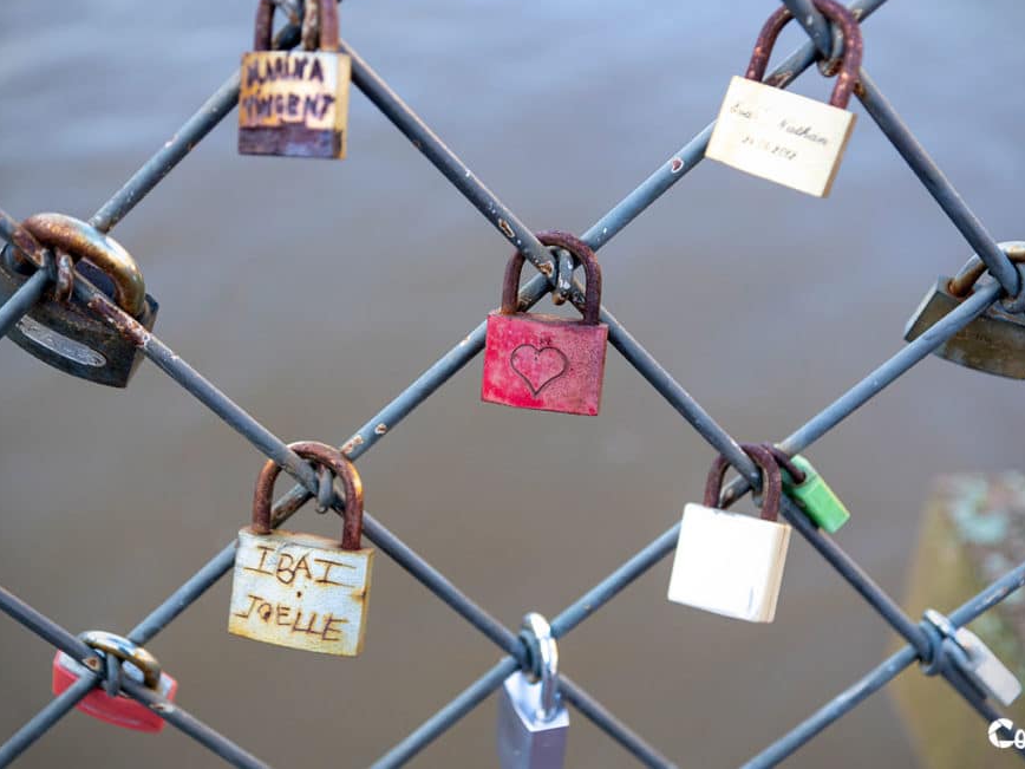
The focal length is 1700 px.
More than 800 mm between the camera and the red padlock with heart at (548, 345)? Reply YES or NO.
NO
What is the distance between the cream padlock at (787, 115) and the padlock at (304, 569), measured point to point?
Somewhere around 196 mm.
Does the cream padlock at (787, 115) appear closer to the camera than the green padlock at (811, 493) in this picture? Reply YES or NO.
YES
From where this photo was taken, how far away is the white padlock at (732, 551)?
I'd estimate 537 mm.
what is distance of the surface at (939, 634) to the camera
Approximately 626 mm.
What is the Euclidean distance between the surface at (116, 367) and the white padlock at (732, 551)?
Around 198 mm, point to point.
